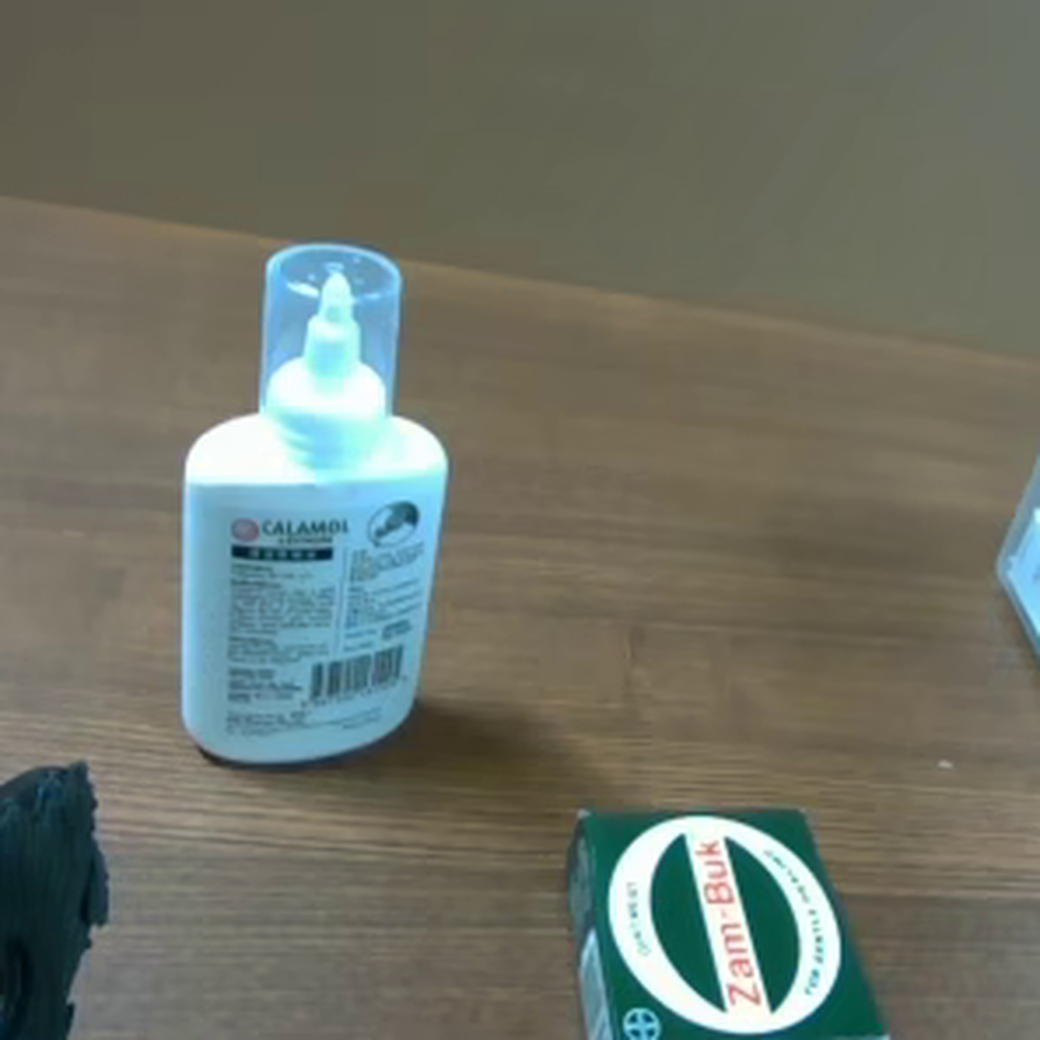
Is the width of the bottle above 1 inch? Yes or no?
Yes.
Find the real distance, not the image one, between the green Zam-Buk box seen at (709, 922) and the bottle seen at (313, 474). Roughly is fine.
Looks like 5 inches.
